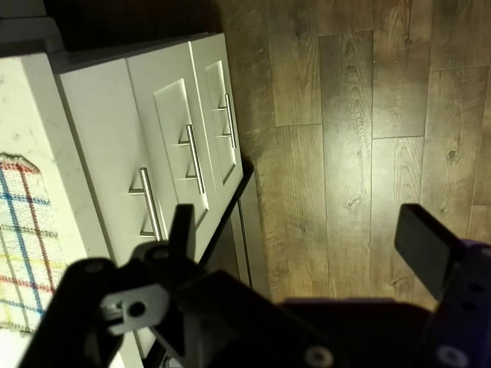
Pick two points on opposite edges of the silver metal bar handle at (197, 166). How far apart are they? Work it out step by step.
Actual span ≈ 15.2 cm
Edge pixels: (188, 124), (203, 193)
Apparent span = √((203 − 188)² + (193 − 124)²) = 71 px
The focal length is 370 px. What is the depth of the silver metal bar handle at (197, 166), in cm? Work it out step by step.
Distance from the camera = focal length × actual span / apparent span = 370 × 15.2 / 71 = 79.2 cm
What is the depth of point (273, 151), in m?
1.332
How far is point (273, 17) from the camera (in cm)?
115.4
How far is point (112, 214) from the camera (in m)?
0.523
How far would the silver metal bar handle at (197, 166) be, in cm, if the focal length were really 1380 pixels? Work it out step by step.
Distance from the camera = focal length × actual span / apparent span = 1380 × 15.2 / 71 = 295.4 cm
